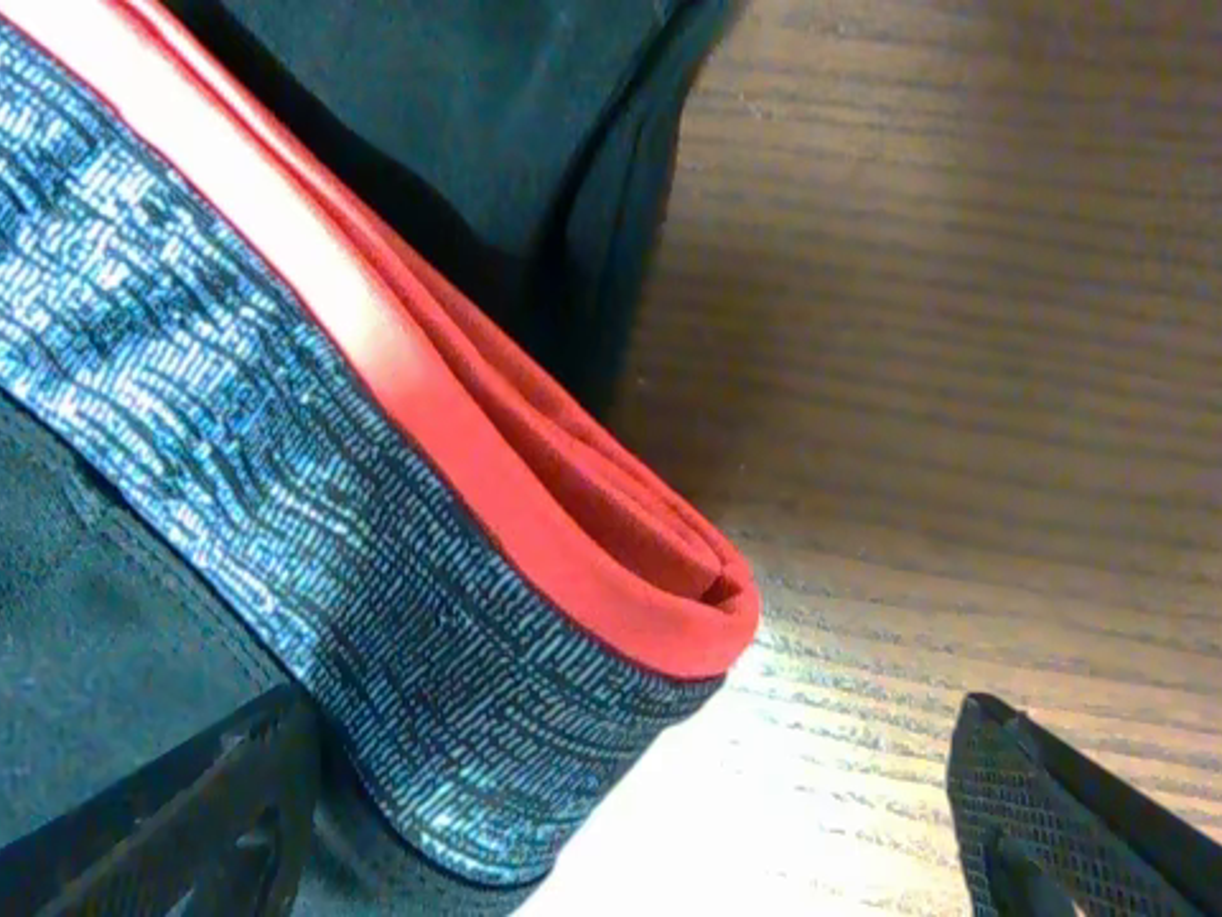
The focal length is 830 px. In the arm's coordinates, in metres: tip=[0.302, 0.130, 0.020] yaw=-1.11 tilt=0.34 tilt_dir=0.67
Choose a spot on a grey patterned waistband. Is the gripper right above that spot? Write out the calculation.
Grey patterned waistband: at (16, 220)
Going straight down, the gripper lands at: (632, 758)
Error right in the picture ≈ -0.070 m
Error up in the picture ≈ 0.062 m
Picture right, in the arm's axes = (cos(yaw), sin(yaw)) = (cos(-1.11), sin(-1.11)) = (0.445, -0.896)
Picture up, in the arm's axes = (-sin(yaw), cos(yaw)) = (0.896, 0.445)
Move = error right · picture right + error up · picture up = -0.070 · (0.445, -0.896) + 0.062 · (0.896, 0.445) = (0.024, 0.090) m
New position = tip + move = (0.302, 0.130) + (0.024, 0.090) = (0.326, 0.220) m
Distance to move = √(0.024² + 0.090²) = 0.093 m
Lined up (within 0.02 m)? 0.093 ≥ 0.02, so no
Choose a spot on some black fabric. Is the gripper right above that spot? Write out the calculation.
Black fabric: at (484, 110)
Going straight down, the gripper lands at: (632, 758)
Error right in the picture ≈ -0.022 m
Error up in the picture ≈ 0.080 m
Picture right, in the arm's axes = (cos(yaw), sin(yaw)) = (cos(-1.11), sin(-1.11)) = (0.445, -0.896)
Picture up, in the arm's axes = (-sin(yaw), cos(yaw)) = (0.896, 0.445)
Move = error right · picture right + error up · picture up = -0.022 · (0.445, -0.896) + 0.080 · (0.896, 0.445) = (0.062, 0.055) m
New position = tip + move = (0.302, 0.130) + (0.062, 0.055) = (0.364, 0.185) m
Distance to move = √(0.062² + 0.055²) = 0.083 m
Lined up (within 0.02 m)? 0.083 ≥ 0.02, so no
